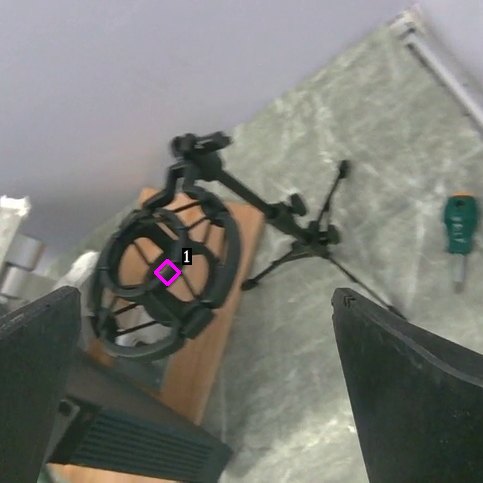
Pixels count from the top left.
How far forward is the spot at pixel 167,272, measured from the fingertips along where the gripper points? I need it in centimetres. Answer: 4.2
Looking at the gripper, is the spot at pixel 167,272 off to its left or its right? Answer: left
